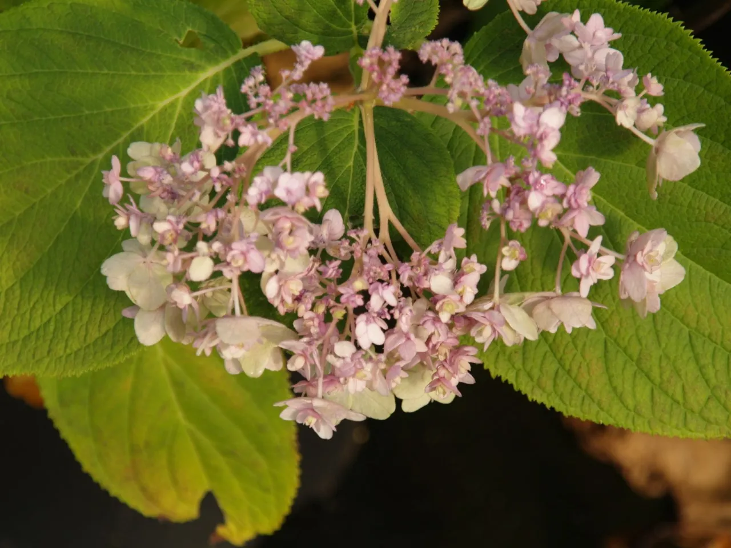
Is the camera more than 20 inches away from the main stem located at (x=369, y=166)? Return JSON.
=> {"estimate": false}
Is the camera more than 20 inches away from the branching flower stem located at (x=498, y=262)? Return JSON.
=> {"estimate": false}
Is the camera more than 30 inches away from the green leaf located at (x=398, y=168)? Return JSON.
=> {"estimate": false}
